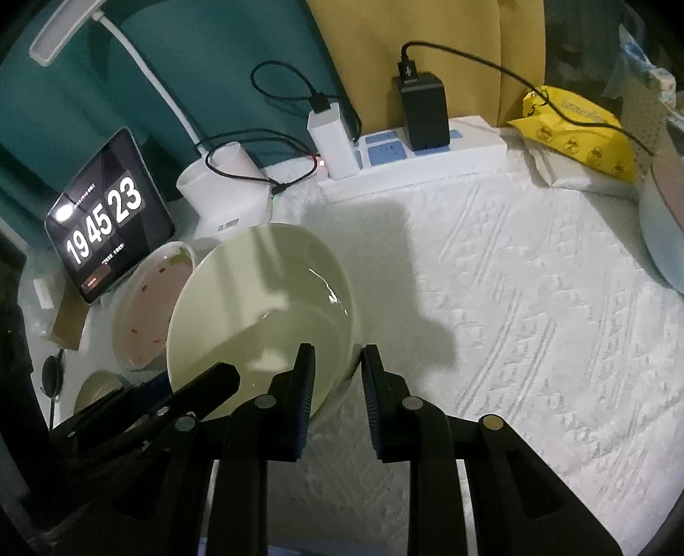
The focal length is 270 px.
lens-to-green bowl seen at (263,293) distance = 18.2 centimetres.
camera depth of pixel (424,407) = 7.6 centimetres.
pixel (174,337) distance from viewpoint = 13.8 centimetres.
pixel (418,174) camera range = 22.2 centimetres.
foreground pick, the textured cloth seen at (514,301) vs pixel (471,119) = The textured cloth seen at (514,301).
